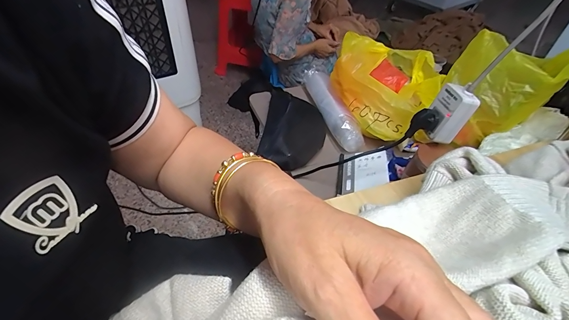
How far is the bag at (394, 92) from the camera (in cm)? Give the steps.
Endpoints: (329, 76), (432, 102)
True span ≈ 25.8 cm
Span in the image = √((432 − 329)² + (102 − 76)²) = 106 px
Focal length ≈ 290 px
Distance from the camera = focal length × true span / span in the image = 290 × 25.8 / 106 = 70.6 cm
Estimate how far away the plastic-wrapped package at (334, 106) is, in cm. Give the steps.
Endpoints: (311, 70), (357, 151)
True span ≈ 24.2 cm
Span in the image = √((357 − 311)² + (151 − 70)²) = 93 px
Distance from the camera = focal length × true span / span in the image = 290 × 24.2 / 93 = 75.5 cm
